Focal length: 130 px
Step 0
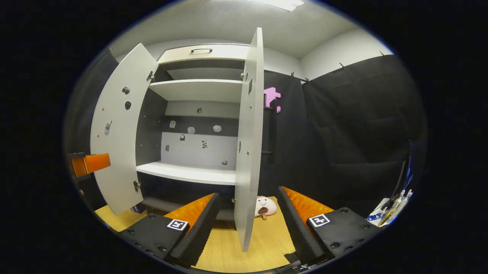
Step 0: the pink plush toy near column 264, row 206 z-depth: 57.8 centimetres
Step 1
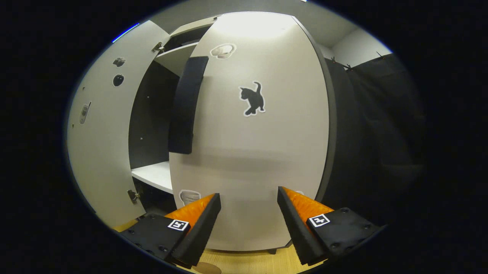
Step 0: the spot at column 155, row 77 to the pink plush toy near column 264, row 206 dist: 97.3 centimetres
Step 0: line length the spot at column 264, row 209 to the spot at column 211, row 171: 38.5 centimetres
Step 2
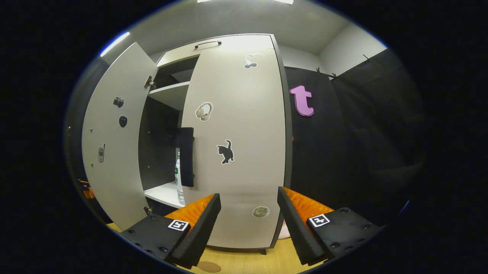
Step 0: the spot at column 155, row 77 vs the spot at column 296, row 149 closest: the spot at column 155, row 77
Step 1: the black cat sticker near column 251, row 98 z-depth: 15.5 centimetres
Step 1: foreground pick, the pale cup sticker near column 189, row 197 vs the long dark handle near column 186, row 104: the long dark handle
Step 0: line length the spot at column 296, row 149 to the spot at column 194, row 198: 86.3 centimetres
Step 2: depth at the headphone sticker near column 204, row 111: 27.1 centimetres
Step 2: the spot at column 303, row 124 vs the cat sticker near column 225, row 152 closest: the cat sticker near column 225, row 152
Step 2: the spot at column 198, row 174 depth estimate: 25.6 centimetres
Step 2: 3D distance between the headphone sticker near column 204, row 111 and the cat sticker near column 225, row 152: 12.1 centimetres
